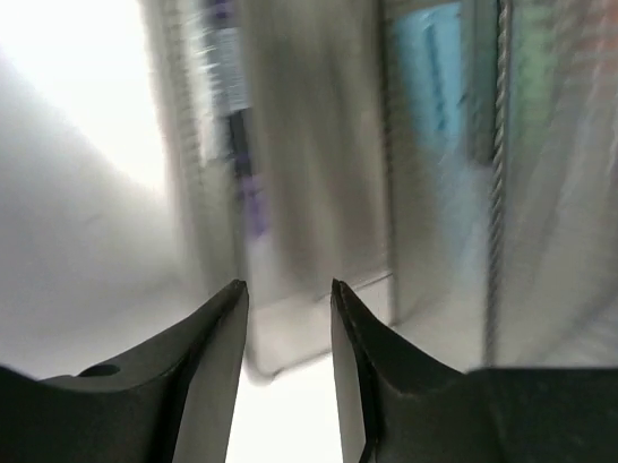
- further back: pixel [490, 200] or the thin dark pen at [241, 156]: thin dark pen at [241, 156]
- closer to camera (pixel [328, 187] vs pixel [65, 401]): pixel [65, 401]
- distance from the drawer at [318, 190] to the thin dark pen at [241, 156] (centimetres): 4.4
- nearest pick (the drawer at [318, 190], pixel [122, 41]): pixel [122, 41]
- pixel [444, 200] depth (centimetres): 14.8
- Euclidean distance pixel [328, 187] to pixel [65, 401] (centimetres): 19.0
- straight-line distance pixel [122, 41] to pixel [490, 200] (centimetres): 14.3
